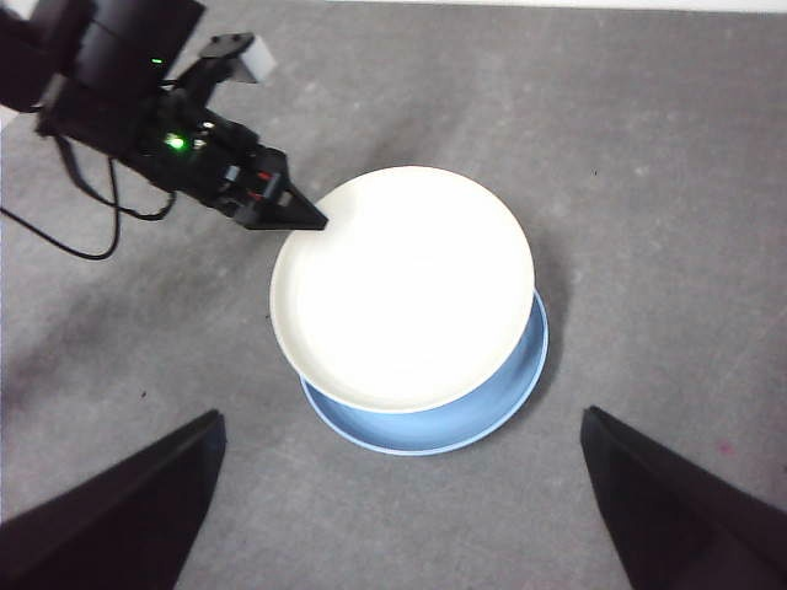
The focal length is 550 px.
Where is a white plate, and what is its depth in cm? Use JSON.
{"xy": [400, 304], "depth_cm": 43.0}
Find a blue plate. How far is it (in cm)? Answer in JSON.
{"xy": [444, 429], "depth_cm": 40.6}
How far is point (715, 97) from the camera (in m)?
0.564
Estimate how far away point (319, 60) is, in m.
0.734
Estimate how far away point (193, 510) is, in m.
0.107
